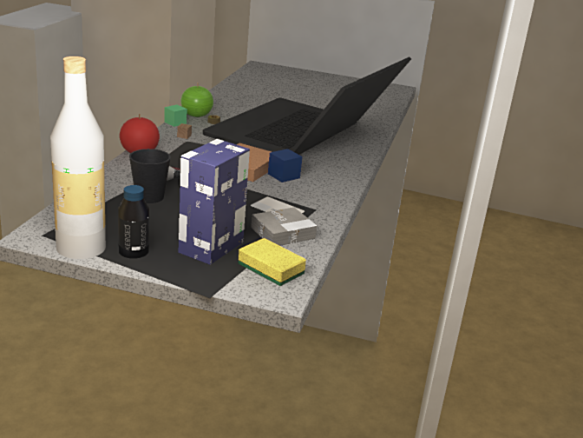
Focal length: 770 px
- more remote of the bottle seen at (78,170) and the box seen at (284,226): the box
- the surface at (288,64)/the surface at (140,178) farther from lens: the surface at (288,64)
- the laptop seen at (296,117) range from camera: 1.82 m
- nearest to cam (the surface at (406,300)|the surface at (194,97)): the surface at (194,97)
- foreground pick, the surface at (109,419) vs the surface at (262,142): the surface at (262,142)
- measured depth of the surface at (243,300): 1.11 m
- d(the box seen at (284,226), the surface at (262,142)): 0.42 m
